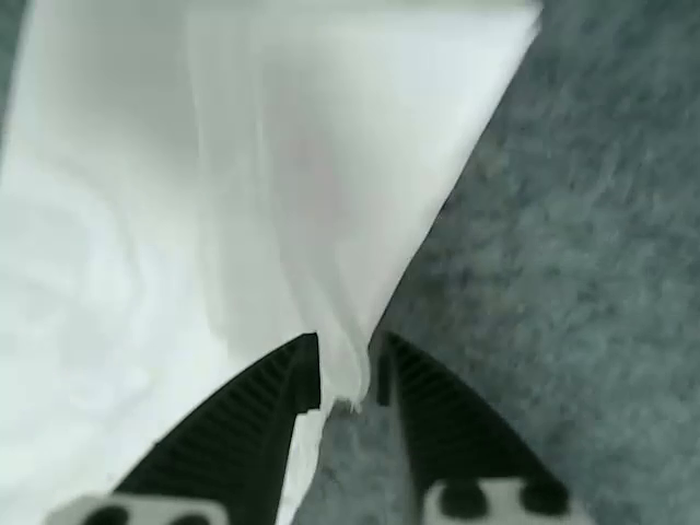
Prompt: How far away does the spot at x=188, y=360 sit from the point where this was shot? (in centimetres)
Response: It's 19.2 cm away.

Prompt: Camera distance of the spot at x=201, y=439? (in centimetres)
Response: About 9.3 cm from the camera.

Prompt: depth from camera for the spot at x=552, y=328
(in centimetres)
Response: Depth: 18.1 cm.

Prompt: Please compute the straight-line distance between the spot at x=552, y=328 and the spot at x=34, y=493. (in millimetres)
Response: About 230 mm, straight-line.

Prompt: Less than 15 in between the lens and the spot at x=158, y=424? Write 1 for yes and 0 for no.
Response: 1

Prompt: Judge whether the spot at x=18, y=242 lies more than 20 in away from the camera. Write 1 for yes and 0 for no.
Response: 0

